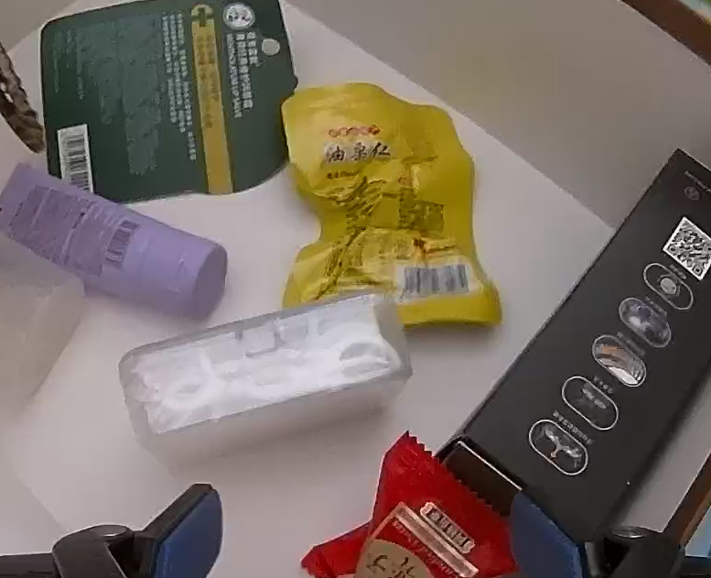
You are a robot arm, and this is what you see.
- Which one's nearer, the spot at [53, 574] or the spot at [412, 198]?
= spot at [53, 574]
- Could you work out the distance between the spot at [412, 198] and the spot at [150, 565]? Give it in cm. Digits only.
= 19.7
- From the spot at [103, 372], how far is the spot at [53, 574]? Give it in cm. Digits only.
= 17.3
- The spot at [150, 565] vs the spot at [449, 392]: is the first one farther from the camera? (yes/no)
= no
